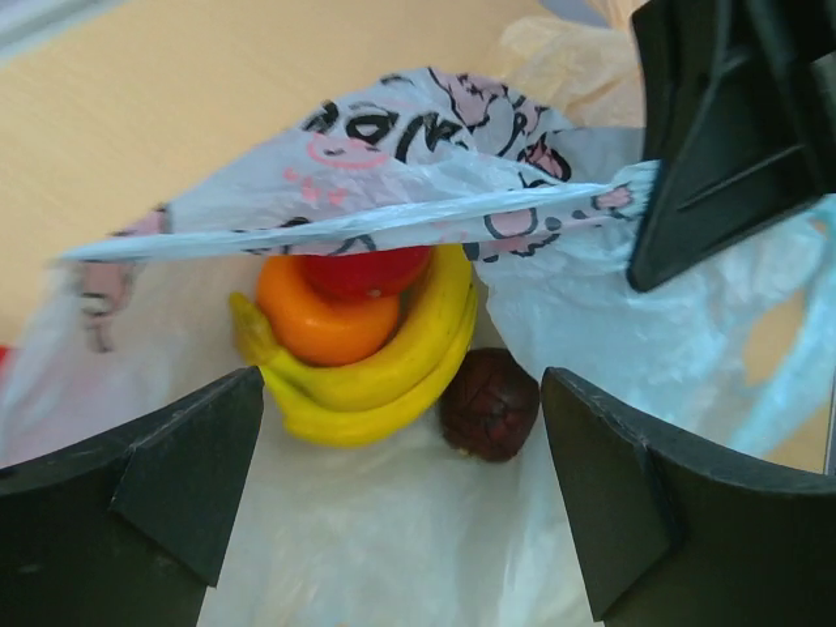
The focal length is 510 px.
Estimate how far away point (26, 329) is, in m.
0.289
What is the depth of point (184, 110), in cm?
37.9
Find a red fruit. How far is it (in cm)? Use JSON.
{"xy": [384, 273], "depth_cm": 26.3}
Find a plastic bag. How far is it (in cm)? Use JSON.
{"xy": [396, 532], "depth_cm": 30.7}
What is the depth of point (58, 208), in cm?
32.2
